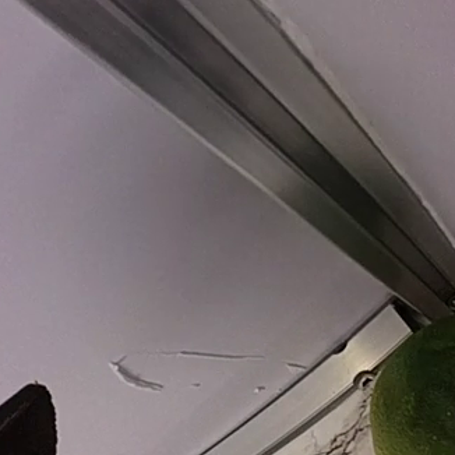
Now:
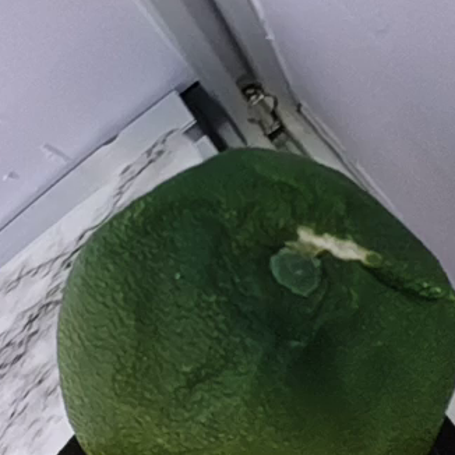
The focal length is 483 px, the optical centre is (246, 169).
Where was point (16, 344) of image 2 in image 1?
out of view
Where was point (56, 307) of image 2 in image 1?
out of view
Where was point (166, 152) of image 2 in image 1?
hidden
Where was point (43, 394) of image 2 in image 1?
out of view
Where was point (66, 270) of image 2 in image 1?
out of view
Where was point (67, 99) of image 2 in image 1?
[307, 333]
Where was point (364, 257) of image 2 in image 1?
moved
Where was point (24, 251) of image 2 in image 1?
[280, 446]
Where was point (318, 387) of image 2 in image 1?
out of view
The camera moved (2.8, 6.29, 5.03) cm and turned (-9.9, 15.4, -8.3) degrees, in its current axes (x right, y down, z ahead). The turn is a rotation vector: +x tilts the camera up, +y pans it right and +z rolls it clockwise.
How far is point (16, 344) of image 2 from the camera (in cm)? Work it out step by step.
Match in image 1: out of view, so can't triangulate
Estimated depth ~ 15.7 cm
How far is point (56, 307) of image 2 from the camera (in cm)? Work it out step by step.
Match in image 1: out of view, so can't triangulate
Estimated depth ~ 15.8 cm
